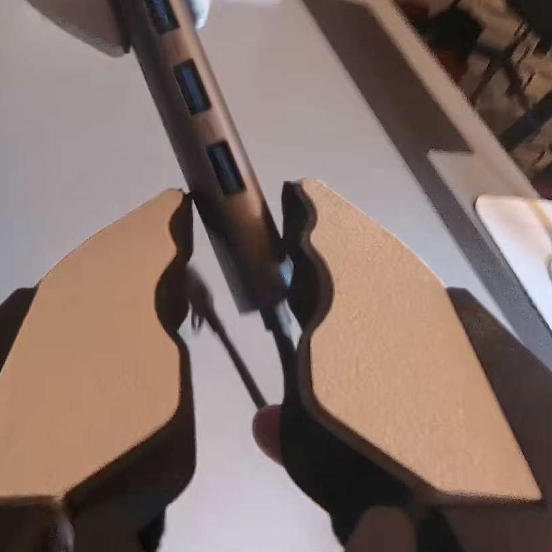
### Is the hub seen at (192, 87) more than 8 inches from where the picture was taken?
No

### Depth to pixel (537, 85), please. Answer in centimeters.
~340.2 centimeters

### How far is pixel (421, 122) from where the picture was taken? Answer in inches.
~21.8 inches

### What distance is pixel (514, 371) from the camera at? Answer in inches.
~3.2 inches

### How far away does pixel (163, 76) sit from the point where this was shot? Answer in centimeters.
~11.8 centimeters

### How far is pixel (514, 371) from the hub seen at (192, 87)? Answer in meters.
~0.085 meters

